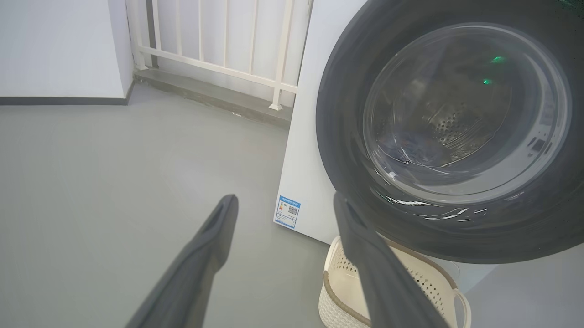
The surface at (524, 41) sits thirty-two centimetres from the camera.
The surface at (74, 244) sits fifty-five centimetres from the camera.
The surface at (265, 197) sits eighty-four centimetres from the camera.
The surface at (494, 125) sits forty-one centimetres from the camera.
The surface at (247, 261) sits sixty-one centimetres from the camera.
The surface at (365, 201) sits fifty-two centimetres from the camera.
